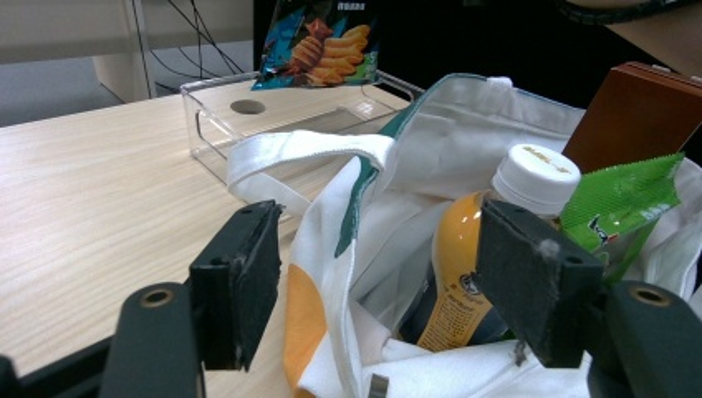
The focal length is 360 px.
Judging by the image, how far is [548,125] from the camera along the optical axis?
0.324 m

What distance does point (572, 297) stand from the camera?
70 millimetres

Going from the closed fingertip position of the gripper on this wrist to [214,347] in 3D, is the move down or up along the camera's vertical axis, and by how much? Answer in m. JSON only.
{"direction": "down", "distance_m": 0.022}

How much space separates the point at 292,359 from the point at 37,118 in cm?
193.7

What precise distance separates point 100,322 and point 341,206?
18.0 centimetres

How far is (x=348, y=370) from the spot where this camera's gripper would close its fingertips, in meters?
0.066

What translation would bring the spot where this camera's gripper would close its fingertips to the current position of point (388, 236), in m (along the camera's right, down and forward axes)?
(0.024, 0.026, 0.212)

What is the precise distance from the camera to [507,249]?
8.8 cm

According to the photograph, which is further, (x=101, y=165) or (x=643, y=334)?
(x=101, y=165)

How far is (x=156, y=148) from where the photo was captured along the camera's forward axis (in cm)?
40.1

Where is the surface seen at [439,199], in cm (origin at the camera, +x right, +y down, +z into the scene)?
(9.1, 0.0, 36.9)

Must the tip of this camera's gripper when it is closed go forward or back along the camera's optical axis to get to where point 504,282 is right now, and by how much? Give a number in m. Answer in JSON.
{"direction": "back", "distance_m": 0.022}

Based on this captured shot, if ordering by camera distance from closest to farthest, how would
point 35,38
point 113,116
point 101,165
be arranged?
1. point 101,165
2. point 113,116
3. point 35,38

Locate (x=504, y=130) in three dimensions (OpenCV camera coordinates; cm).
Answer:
(13.6, -6.2, 31.9)

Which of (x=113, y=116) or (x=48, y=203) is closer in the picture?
(x=48, y=203)

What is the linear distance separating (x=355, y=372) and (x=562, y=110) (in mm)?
298

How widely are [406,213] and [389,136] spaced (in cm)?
16.9

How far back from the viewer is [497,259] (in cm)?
9.4

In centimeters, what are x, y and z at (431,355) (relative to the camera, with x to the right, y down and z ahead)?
(4.1, 7.9, 18.2)

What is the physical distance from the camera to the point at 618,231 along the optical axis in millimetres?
180

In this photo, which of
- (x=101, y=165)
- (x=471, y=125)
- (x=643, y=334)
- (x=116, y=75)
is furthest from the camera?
(x=116, y=75)

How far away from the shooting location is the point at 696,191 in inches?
9.97

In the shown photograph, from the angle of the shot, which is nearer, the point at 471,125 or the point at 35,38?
the point at 471,125

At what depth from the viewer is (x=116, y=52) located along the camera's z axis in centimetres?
141.9

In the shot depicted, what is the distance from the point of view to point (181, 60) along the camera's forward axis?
202.0cm

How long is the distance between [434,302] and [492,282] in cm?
9.9

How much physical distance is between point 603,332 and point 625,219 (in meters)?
0.156
